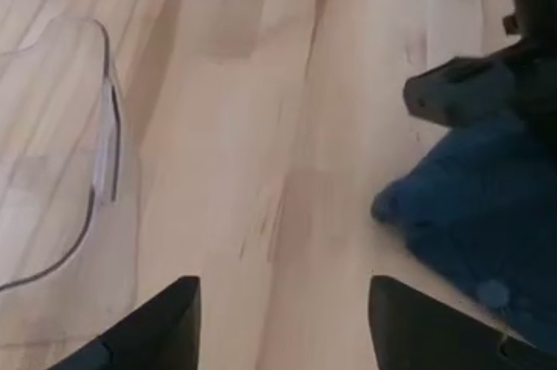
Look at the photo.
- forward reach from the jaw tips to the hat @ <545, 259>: 15.4 cm
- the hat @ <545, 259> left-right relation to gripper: right
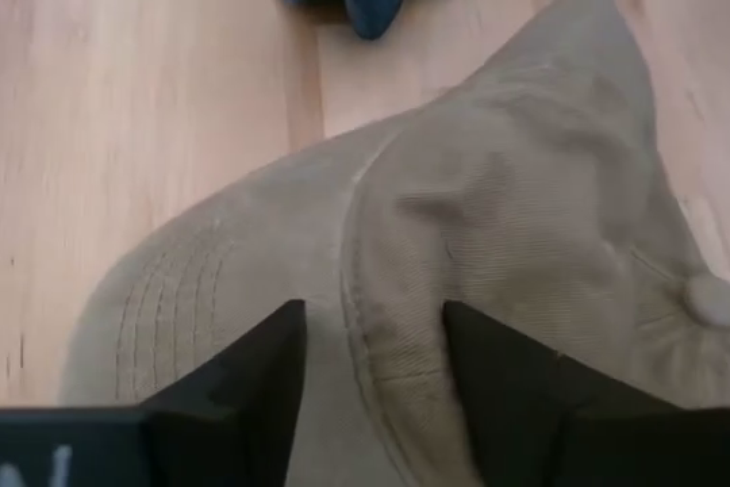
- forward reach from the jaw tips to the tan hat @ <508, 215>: 1.7 cm
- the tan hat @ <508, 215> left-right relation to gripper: right
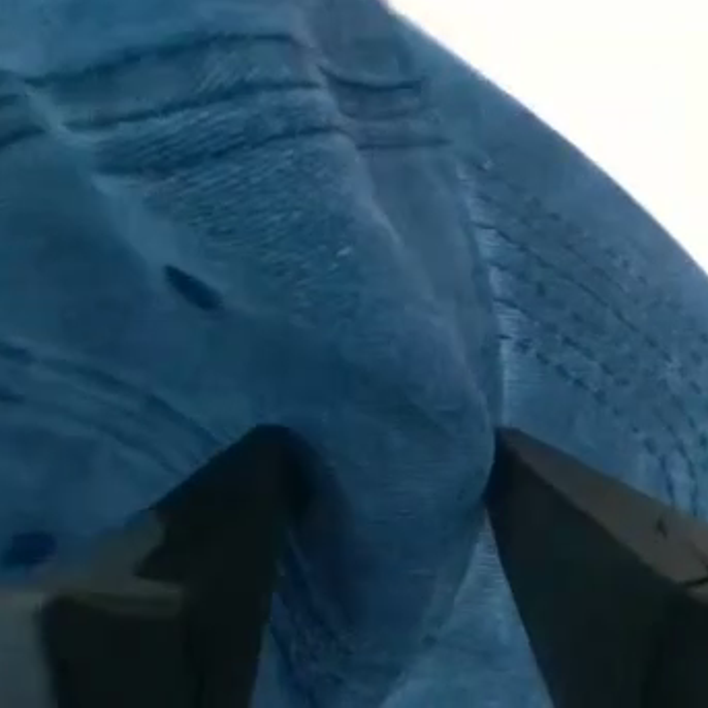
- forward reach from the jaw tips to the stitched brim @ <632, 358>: 0.9 cm
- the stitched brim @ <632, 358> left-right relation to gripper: right
